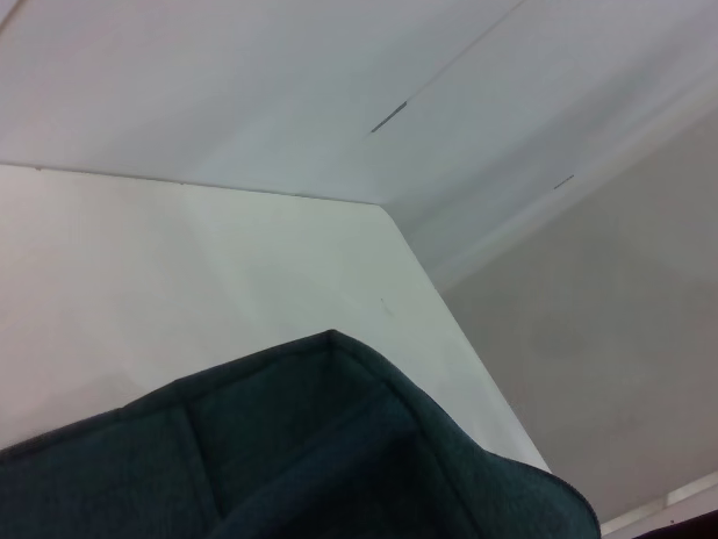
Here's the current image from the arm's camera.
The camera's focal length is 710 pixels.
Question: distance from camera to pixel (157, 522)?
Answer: 331mm.

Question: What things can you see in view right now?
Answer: I can see a dark teal fabric item, pale flat panels or surfaces, and a greyish surface on the right.

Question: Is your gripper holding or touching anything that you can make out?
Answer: I can't tell, because no gripper fingers are clearly visible in this view.

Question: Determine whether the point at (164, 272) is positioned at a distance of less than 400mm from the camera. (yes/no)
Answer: No.

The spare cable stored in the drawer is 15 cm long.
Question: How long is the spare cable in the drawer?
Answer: The spare cable is 15 cm long.

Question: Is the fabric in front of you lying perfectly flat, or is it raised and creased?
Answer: It is raised and creased, coming up to a peak near the middle of the view.

